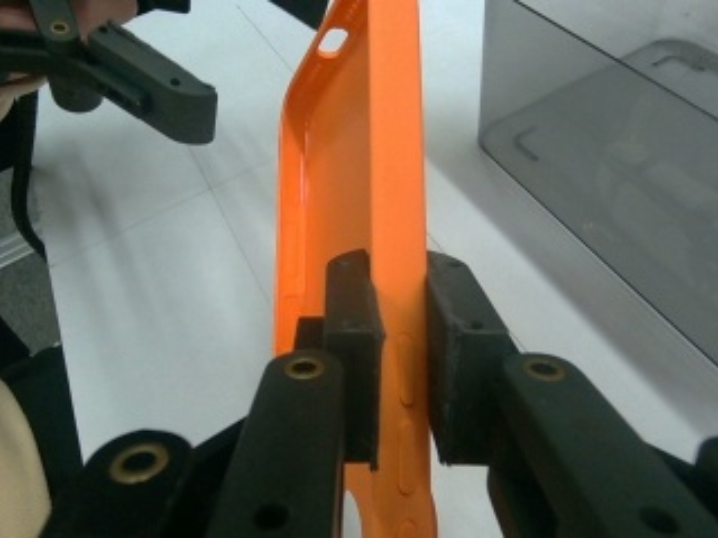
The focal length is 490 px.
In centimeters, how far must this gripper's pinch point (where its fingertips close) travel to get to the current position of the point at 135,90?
10.1

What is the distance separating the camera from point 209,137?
156 millimetres

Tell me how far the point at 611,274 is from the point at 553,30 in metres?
0.117

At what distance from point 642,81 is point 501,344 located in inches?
5.55

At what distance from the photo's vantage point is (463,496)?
0.195 meters

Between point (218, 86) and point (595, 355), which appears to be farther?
point (218, 86)

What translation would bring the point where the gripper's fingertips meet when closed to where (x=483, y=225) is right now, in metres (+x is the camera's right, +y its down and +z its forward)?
(0.060, -0.030, 0.151)

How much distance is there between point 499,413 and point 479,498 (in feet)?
0.465

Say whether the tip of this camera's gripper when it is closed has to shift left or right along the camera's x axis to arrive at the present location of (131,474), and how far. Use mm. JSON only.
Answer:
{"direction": "left", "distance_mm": 32}

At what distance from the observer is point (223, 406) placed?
0.228m

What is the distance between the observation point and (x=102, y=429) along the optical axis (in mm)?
229

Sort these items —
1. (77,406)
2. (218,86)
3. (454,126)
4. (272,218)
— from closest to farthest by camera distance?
(77,406)
(272,218)
(454,126)
(218,86)

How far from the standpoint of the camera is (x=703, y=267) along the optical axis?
0.186 meters

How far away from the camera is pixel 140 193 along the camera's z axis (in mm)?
313

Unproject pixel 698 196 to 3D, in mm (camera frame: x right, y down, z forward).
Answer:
(118, -25, 171)

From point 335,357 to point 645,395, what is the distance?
0.608ft

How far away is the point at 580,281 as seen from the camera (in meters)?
0.238

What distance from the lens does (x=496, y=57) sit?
23.3 cm

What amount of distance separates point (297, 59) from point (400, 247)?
1.055 ft

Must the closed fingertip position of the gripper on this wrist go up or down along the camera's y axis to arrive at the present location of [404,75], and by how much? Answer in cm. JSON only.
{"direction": "up", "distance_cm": 4.7}

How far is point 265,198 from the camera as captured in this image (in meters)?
0.296

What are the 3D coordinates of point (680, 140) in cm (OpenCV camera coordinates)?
(10.8, -4.4, 16.5)

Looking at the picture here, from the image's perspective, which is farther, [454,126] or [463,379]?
[454,126]

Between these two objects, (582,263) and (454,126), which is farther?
(454,126)

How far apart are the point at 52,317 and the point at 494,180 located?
1138 millimetres

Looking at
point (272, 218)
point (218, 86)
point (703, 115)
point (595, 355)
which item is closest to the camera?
point (703, 115)

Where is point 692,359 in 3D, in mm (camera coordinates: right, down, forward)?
(142, 39, 210)
